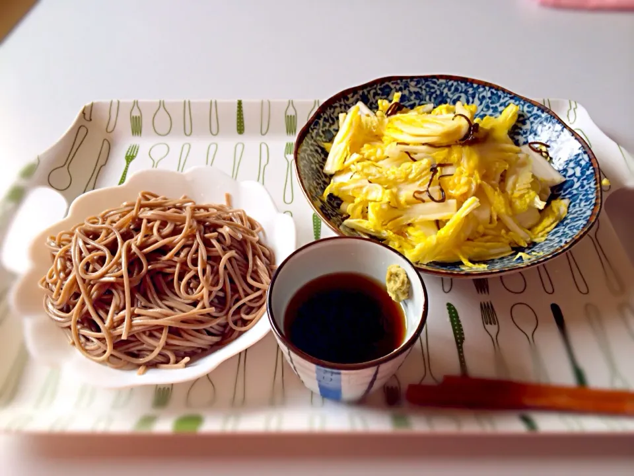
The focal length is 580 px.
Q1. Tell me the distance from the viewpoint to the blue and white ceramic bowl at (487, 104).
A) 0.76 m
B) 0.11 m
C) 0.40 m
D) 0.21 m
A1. C

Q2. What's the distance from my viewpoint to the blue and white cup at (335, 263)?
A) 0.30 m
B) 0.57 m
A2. A

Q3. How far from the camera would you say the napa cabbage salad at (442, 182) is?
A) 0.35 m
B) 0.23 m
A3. A

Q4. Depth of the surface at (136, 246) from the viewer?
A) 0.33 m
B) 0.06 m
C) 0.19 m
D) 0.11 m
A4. A

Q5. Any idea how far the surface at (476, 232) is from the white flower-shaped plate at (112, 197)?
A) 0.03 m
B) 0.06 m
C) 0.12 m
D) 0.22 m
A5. D

